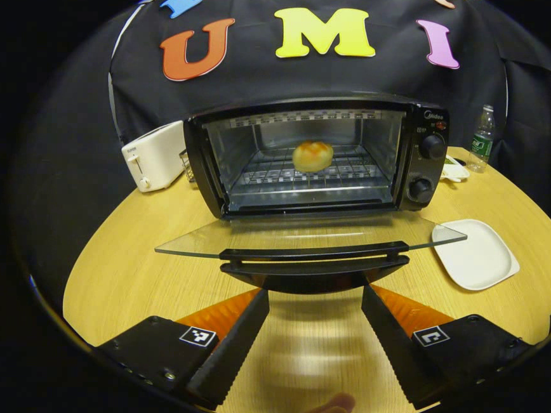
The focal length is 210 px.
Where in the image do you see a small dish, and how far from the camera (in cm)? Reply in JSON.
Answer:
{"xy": [455, 172], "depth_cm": 29.4}

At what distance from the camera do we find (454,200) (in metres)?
0.254

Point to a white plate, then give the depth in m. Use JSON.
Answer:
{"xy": [477, 255], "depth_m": 0.156}

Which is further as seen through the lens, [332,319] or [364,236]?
[364,236]

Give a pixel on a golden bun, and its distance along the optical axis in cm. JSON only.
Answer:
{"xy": [313, 157], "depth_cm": 29.0}

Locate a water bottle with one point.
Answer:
(480, 139)

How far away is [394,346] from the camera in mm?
62

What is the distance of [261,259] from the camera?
0.125 metres

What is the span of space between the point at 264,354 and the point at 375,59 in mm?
818

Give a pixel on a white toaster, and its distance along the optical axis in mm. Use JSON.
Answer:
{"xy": [152, 155], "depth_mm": 408}

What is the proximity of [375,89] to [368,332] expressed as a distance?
2.310 ft

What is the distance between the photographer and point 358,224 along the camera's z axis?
0.266m

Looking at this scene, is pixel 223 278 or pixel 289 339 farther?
pixel 223 278

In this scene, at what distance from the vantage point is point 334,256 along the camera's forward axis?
11.4 cm

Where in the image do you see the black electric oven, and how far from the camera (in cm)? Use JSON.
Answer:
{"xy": [423, 161], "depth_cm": 18.8}

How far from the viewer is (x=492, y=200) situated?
22.1 cm

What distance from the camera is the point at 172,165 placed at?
0.483 meters

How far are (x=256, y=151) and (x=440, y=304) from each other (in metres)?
0.426

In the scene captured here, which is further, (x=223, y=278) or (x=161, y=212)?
(x=161, y=212)

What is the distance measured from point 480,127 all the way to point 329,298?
0.509 m

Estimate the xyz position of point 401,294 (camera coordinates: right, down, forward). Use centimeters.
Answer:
(12.8, 10.9, 16.5)

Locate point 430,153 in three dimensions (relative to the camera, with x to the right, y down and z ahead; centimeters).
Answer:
(17.0, -6.9, 17.2)

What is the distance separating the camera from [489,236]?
0.544 ft
